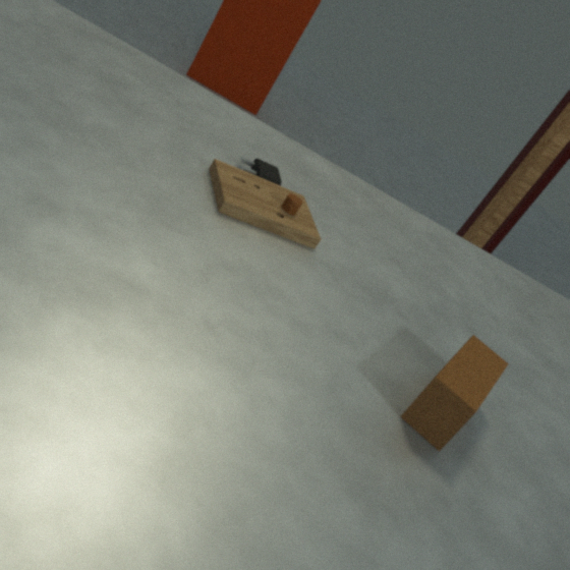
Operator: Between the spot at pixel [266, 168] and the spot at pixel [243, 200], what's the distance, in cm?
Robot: 10 cm
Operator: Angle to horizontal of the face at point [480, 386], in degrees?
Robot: 0°
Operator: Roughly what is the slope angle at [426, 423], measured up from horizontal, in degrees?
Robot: 90°
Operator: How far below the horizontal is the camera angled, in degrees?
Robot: 27°
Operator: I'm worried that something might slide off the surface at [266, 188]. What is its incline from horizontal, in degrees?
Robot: 0°
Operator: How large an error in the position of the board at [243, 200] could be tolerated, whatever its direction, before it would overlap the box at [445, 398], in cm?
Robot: 17 cm
